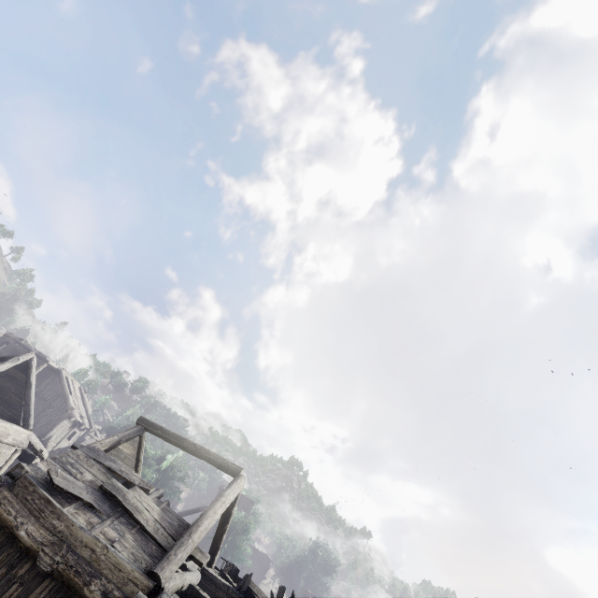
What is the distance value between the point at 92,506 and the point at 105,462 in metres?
1.86

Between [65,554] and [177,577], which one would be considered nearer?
[65,554]

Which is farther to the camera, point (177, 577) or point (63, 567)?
point (177, 577)

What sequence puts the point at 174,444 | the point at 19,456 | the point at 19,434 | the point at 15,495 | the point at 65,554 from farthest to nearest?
the point at 19,456
the point at 19,434
the point at 174,444
the point at 15,495
the point at 65,554

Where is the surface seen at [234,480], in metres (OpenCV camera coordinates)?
(-2.35, 6.66, 10.96)

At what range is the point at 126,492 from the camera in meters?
8.38

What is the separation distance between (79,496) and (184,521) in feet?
9.59

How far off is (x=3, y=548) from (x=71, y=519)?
1288 millimetres

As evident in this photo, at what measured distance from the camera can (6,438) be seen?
1498 cm

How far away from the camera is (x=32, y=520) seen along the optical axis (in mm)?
6887

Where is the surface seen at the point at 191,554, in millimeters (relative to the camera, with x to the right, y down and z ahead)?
(-2821, 6681, 7816)

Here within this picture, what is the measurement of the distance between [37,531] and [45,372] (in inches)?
1380

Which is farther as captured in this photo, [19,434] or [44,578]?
[19,434]

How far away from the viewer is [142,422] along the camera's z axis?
41.6 ft

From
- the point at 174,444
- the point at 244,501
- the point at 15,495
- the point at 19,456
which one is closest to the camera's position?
the point at 15,495

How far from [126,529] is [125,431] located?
4.88 m

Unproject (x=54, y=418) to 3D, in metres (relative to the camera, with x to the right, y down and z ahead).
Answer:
(-25.00, 12.19, 30.59)

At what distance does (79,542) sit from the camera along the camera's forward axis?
22.2 ft

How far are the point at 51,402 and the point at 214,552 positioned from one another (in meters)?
29.3

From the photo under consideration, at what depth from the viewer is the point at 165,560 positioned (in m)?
6.93

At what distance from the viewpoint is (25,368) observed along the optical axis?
18.5 m

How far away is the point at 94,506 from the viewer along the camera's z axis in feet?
25.1

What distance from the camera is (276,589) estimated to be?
65.1m
